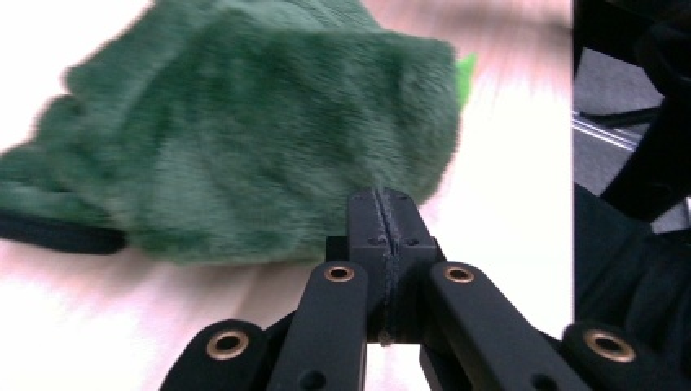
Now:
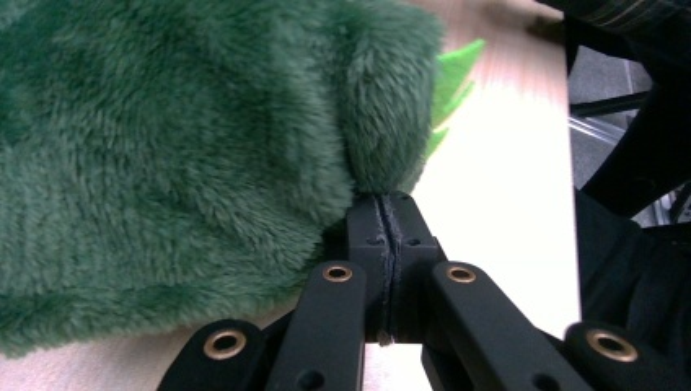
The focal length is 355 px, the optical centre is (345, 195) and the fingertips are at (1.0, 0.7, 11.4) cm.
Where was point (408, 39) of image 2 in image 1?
[434, 66]
